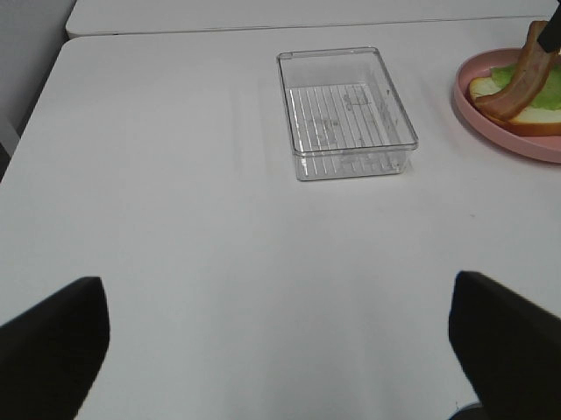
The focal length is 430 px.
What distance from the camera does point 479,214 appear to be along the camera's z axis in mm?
445

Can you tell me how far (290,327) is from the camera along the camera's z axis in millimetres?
366

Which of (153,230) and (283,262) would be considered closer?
(283,262)

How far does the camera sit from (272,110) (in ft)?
1.84

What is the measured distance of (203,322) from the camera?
0.37 metres

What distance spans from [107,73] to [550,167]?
577mm

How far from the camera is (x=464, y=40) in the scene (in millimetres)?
661

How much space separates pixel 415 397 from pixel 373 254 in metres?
0.13

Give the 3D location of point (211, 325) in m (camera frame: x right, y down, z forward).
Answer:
(-0.057, 0.115, 0.369)

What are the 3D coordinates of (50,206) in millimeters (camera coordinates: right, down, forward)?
(-239, 16, 458)

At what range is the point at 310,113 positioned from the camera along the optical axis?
0.56 m

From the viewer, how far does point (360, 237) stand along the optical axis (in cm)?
42.7

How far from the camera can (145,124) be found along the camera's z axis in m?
0.54

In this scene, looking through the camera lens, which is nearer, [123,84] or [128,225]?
[128,225]

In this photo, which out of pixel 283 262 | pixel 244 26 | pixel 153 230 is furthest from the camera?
pixel 244 26

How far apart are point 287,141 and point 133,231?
20.5 centimetres

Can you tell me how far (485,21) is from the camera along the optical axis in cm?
69.6

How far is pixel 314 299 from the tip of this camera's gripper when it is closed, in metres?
0.27

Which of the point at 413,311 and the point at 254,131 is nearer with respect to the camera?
the point at 413,311

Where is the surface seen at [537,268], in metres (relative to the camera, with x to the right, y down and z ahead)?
(0.238, 0.071, 0.401)

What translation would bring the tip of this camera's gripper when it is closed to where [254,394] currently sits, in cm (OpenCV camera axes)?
(-1.8, 12.3, 21.1)

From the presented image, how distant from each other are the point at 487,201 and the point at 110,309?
1.262 ft

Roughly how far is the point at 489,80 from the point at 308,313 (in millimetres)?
394

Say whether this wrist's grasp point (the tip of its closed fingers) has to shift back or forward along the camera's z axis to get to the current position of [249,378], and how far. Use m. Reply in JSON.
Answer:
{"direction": "forward", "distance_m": 0.219}

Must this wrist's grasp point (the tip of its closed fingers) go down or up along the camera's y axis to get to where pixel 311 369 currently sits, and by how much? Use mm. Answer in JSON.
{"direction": "down", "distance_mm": 110}

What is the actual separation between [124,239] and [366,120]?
320 millimetres

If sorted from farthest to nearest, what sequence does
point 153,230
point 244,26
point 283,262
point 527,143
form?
point 244,26
point 527,143
point 153,230
point 283,262
